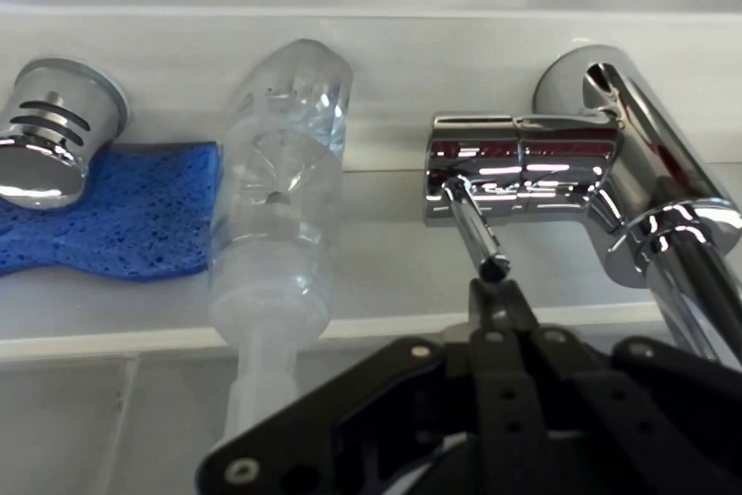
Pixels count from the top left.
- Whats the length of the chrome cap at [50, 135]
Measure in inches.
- 2.7 inches
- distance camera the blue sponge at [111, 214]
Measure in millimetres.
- 234 millimetres
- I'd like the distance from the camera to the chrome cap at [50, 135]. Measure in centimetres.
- 20.8 centimetres
